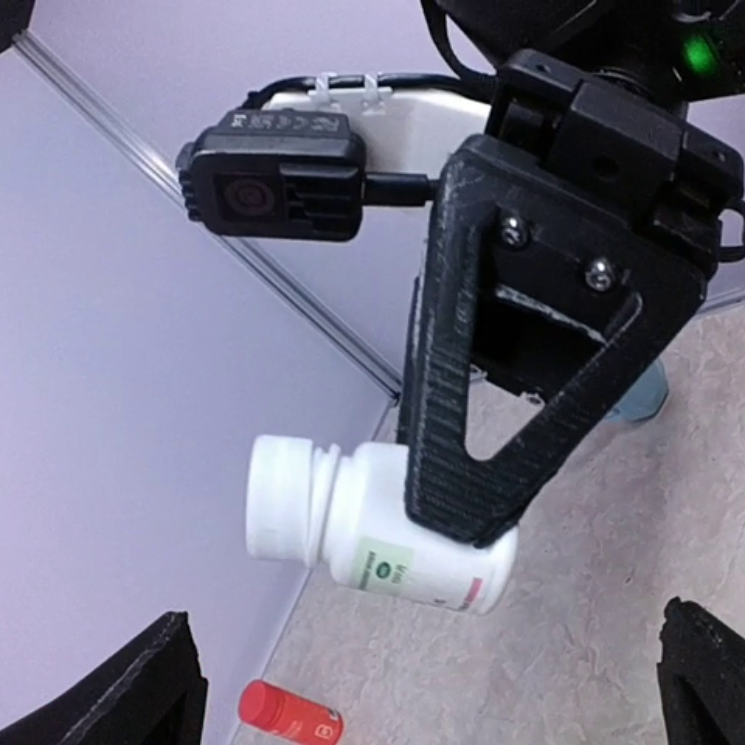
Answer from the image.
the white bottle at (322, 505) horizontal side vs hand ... left
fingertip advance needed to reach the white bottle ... 0.015 meters
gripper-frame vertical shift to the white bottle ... 0.022 meters up
